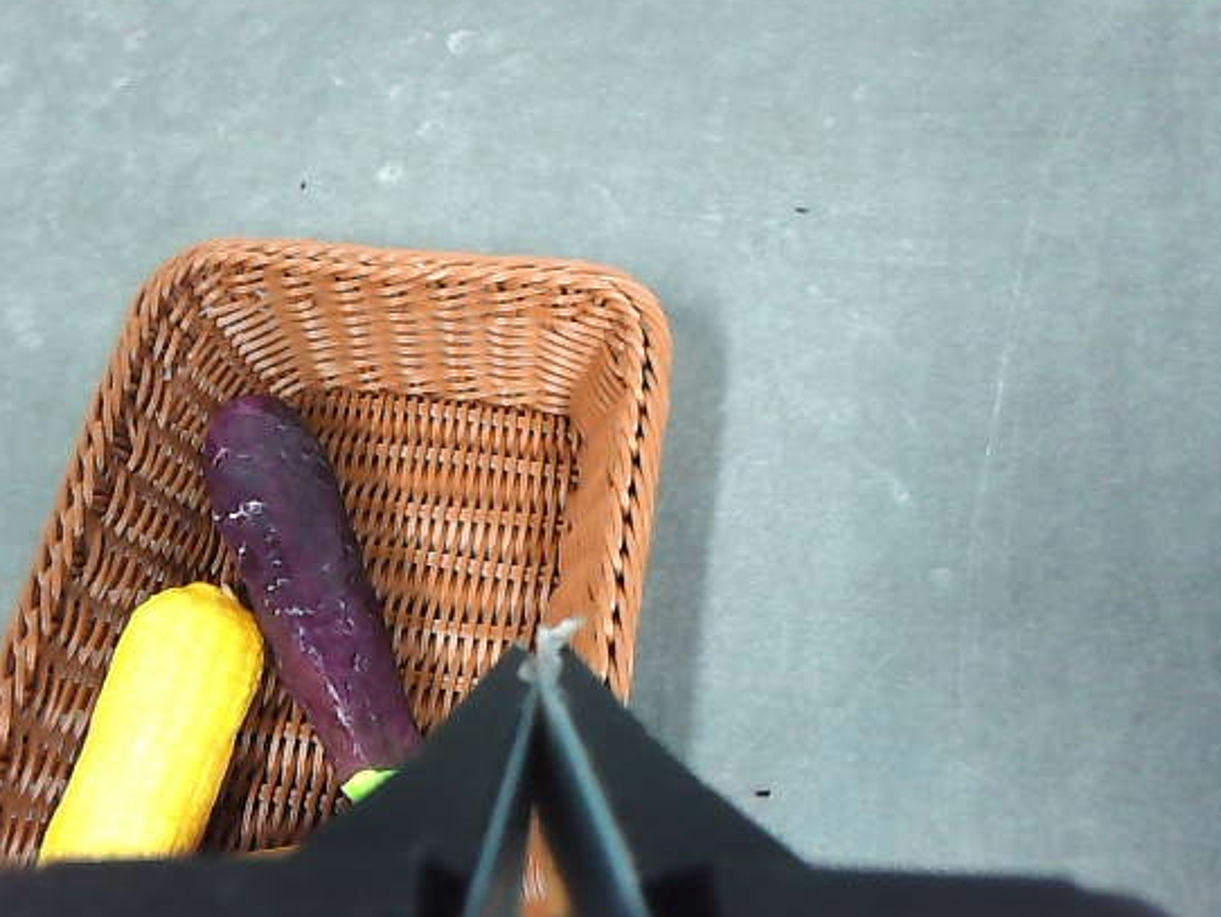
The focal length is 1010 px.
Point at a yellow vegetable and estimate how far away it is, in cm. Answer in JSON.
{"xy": [163, 722], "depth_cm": 30.9}
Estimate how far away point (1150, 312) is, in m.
0.402
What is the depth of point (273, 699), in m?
0.348
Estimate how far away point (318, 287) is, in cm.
36.5
